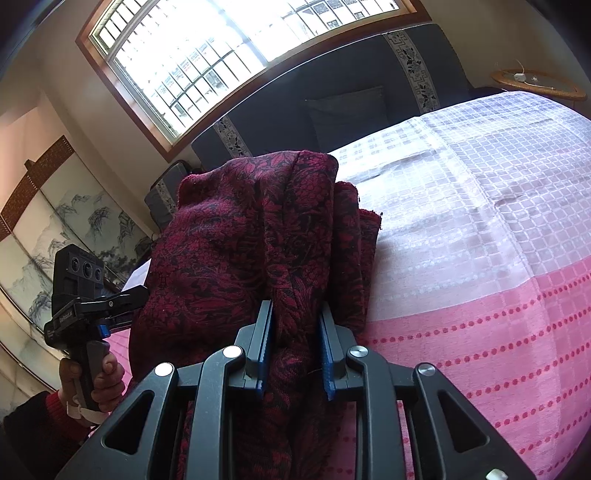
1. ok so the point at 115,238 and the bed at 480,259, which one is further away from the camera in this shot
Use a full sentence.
For the point at 115,238 versus the bed at 480,259, the deeper object is the point at 115,238.
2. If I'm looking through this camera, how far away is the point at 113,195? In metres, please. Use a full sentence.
Measured from the camera, the point at 113,195 is 1.569 m away.
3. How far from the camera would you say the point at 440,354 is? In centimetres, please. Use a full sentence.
In camera coordinates, the point at 440,354 has a depth of 10.0 cm.
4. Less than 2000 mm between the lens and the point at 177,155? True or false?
true
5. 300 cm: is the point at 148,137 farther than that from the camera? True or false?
false
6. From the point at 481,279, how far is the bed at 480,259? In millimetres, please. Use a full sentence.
The vector from the point at 481,279 to the bed at 480,259 has a length of 17 mm.
